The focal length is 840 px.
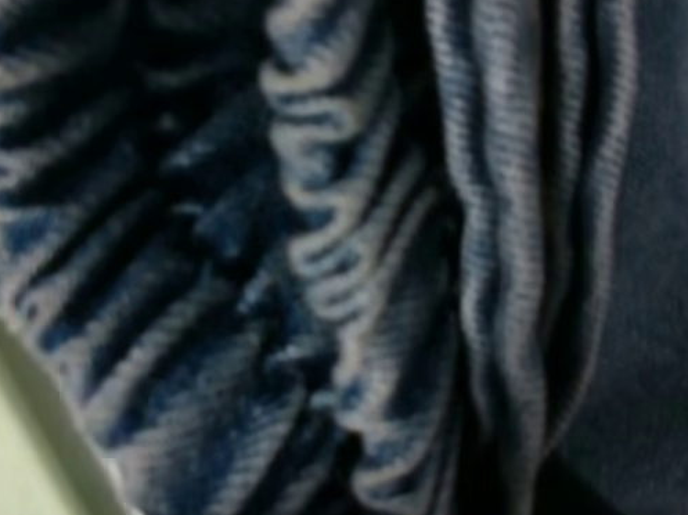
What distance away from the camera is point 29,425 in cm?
21.2

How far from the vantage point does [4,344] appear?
0.671 ft

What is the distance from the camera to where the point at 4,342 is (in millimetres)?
204

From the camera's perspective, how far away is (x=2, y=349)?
205 mm

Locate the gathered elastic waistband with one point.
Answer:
(299,274)

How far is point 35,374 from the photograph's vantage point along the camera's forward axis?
208 millimetres

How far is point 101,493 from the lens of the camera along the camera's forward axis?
22.0 cm

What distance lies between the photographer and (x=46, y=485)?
217 mm

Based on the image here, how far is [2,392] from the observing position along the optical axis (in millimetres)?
209
